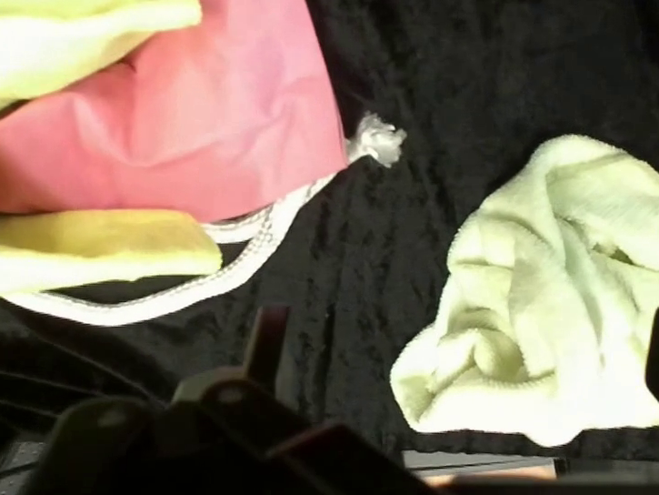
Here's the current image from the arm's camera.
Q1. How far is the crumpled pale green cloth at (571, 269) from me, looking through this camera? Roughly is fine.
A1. 31 centimetres

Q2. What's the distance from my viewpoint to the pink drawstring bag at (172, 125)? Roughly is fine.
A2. 33 centimetres

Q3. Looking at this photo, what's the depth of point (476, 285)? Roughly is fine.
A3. 34 centimetres

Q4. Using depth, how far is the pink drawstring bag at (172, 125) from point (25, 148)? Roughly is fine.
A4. 7 centimetres

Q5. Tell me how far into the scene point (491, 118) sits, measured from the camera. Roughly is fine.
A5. 34 centimetres

